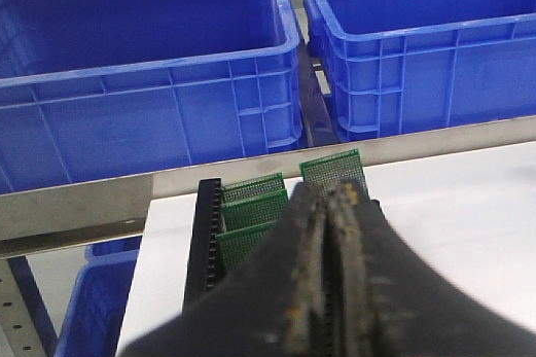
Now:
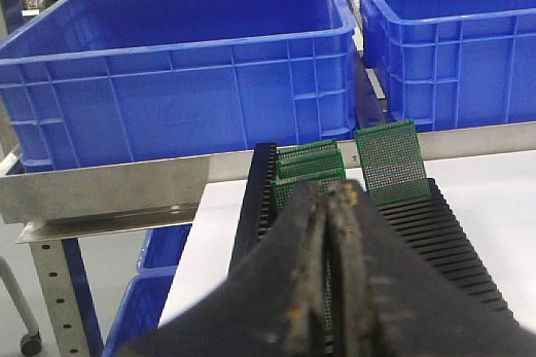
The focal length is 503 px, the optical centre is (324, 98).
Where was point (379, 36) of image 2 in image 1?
[323, 37]
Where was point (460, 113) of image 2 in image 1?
[404, 118]
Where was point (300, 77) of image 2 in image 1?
[244, 94]
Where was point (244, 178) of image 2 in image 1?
[191, 193]
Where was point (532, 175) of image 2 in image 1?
[471, 183]
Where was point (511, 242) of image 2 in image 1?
[450, 264]
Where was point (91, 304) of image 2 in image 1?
[40, 301]
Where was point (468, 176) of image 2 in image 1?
[411, 185]
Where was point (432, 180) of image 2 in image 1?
[377, 202]
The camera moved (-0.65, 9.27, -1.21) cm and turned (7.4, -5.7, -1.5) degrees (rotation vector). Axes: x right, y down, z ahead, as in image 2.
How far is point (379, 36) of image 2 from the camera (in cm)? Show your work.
In image 1: (323, 37)
Lens distortion: small
Without the rotation = (323, 37) rotated by (-7.4, 5.7, 1.5) degrees = (374, 103)
Disparity in y = 103 − 36 = 67 px
Pixels from centre = 103 − 98 = 5 px
Depth = (focal length × move down − pixels from centre × move ahead) / disparity = (503 × 9.27 − 5 × (-1.21)) / 67 = (4662.81 − (-6.05)) / 67 = 4668.86 / 67 = 69.7 cm
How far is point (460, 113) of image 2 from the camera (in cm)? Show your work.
In image 1: (404, 118)
Lens distortion: small
Without the rotation = (404, 118) rotated by (-7.4, 5.7, 1.5) degrees = (456, 188)
Disparity in y = 188 − 113 = 75 px
Pixels from centre = 188 − 98 = 90 px
Depth = (focal length × move down − pixels from centre × move ahead) / disparity = (503 × 9.27 − 90 × (-1.21)) / 75 = (4662.81 − (-108.9)) / 75 = 4771.71 / 75 = 63.6 cm
